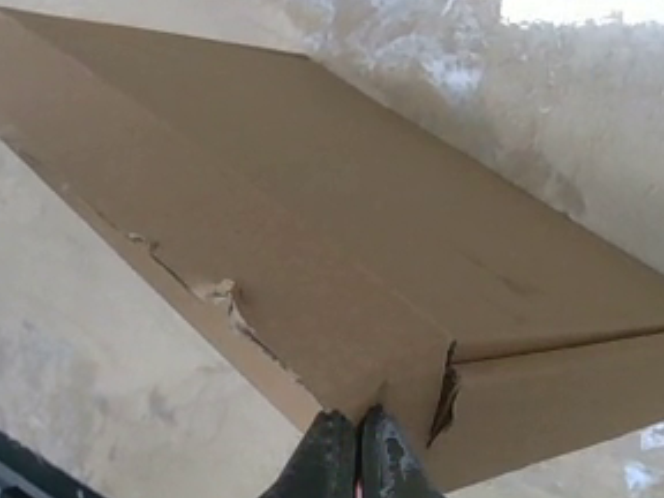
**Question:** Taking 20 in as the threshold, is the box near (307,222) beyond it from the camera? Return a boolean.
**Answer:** false

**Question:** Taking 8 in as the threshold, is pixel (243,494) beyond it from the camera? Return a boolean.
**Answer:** true

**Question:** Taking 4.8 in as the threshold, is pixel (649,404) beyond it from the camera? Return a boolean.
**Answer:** true

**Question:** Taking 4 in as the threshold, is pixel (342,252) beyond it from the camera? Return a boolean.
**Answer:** true

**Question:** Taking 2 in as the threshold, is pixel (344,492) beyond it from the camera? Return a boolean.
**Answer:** true

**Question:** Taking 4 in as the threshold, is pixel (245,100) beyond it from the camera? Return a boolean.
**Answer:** true

